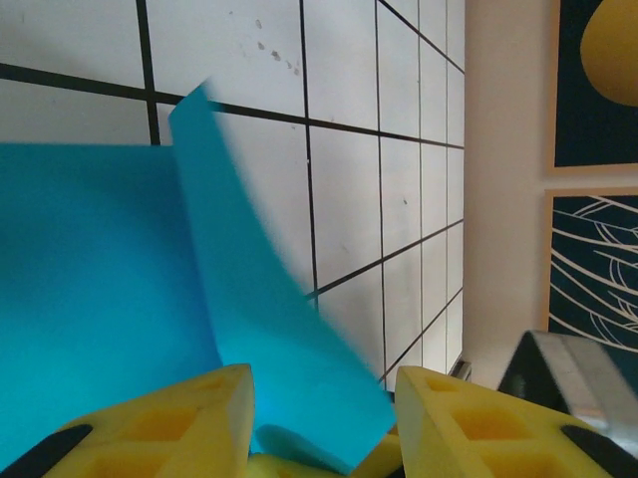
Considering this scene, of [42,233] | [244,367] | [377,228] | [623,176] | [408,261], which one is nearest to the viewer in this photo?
[244,367]

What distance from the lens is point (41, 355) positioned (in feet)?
0.372

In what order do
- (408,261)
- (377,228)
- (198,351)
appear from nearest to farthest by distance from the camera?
(198,351), (377,228), (408,261)

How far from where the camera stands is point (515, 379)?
148mm

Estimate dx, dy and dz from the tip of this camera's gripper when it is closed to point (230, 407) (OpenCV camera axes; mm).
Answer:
(-17, -4, -22)

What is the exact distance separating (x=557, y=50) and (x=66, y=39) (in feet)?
1.978

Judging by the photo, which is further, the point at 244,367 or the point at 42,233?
the point at 42,233

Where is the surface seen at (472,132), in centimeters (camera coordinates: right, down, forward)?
(23.1, -16.2, 58.6)

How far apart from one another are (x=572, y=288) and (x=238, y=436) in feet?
2.014

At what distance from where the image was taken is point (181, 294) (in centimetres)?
15.3

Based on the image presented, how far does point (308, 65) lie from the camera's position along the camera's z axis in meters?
0.222

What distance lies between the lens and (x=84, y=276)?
0.123m

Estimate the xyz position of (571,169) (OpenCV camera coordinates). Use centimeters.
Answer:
(34.9, -9.8, 53.6)

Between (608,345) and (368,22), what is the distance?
0.550 m

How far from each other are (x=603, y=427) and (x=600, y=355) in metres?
0.033

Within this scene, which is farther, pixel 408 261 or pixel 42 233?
pixel 408 261

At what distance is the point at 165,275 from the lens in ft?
0.483

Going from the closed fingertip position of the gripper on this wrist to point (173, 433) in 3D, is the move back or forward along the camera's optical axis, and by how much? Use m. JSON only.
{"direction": "back", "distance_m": 0.021}

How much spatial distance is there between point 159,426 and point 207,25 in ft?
0.497

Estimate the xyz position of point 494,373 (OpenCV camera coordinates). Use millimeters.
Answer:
(288, 215, 634)

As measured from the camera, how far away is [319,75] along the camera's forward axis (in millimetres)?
231

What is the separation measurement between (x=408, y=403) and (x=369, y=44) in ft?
0.892

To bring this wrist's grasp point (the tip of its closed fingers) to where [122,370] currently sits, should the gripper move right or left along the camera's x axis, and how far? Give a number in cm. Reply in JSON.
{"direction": "left", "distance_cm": 6.8}

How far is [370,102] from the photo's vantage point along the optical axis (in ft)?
0.954

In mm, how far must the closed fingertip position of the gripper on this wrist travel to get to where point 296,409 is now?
55

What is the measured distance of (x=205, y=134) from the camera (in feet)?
0.530
